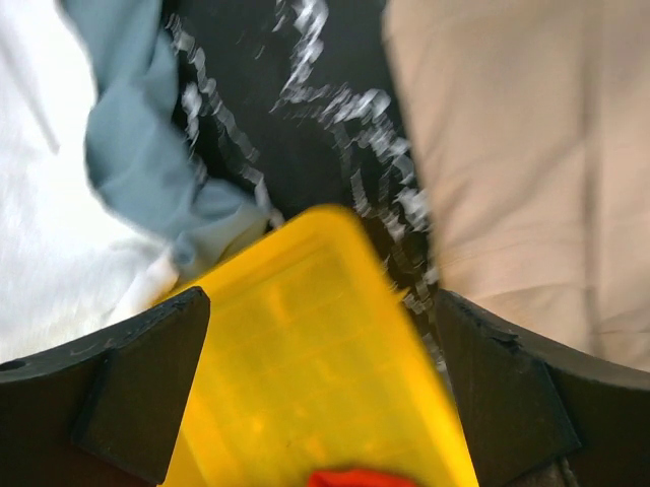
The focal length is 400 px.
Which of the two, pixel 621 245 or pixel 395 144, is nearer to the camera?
pixel 621 245

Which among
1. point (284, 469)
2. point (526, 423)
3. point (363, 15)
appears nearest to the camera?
point (526, 423)

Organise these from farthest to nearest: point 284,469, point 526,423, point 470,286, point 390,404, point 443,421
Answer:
point 284,469 > point 390,404 > point 470,286 > point 443,421 > point 526,423

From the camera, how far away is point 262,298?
0.938 feet

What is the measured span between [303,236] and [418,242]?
0.08 metres

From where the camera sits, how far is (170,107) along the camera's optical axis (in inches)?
11.04

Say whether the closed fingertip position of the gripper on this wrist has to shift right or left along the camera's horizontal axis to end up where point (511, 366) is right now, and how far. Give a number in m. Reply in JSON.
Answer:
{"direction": "right", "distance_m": 0.044}

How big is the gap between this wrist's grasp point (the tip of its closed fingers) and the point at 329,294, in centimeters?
11.9

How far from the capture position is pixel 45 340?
0.22m

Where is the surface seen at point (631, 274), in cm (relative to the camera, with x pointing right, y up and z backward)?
(15.5, -1.4, -19.9)

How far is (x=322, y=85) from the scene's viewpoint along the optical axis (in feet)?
0.83

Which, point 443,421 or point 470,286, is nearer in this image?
point 443,421

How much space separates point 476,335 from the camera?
0.11 meters

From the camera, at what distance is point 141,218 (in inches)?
10.39

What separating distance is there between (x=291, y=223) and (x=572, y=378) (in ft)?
0.50

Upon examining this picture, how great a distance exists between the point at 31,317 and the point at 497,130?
0.28 metres

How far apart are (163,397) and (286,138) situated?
0.640ft

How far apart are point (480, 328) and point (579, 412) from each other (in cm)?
4.2

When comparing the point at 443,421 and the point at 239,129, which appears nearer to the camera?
the point at 443,421

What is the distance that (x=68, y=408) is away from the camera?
7.1cm

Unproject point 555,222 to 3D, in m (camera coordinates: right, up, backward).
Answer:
(0.121, 0.013, -0.208)

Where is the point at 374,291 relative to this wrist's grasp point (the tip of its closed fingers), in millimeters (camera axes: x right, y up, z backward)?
(25, -2, -45)

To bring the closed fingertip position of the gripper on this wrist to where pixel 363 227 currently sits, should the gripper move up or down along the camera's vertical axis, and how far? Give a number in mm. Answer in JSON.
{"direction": "up", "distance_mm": 32}

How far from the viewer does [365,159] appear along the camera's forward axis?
0.25 meters

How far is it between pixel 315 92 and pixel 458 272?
14.4 cm

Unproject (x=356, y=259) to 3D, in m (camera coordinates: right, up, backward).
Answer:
(0.015, -0.006, -0.195)

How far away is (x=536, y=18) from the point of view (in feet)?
0.67
